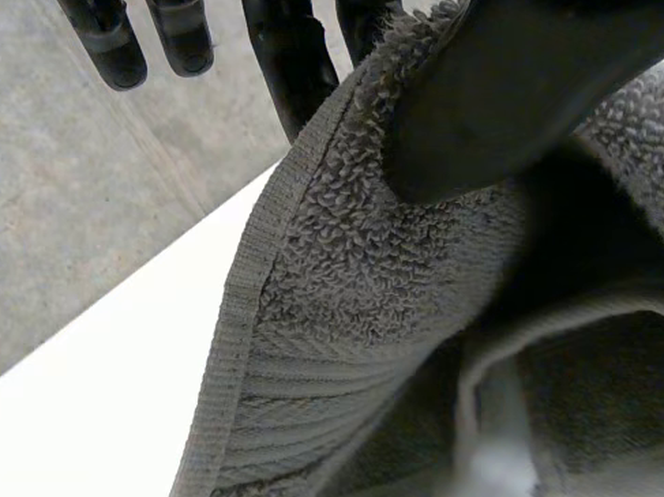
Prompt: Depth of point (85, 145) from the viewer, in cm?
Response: 60.4 cm.

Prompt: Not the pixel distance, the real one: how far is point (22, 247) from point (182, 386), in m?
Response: 0.326 m.

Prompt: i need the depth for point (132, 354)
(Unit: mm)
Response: 458 mm.

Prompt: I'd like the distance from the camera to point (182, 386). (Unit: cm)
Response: 37.7 cm.

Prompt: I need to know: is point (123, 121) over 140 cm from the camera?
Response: No.

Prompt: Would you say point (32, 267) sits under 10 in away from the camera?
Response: No.

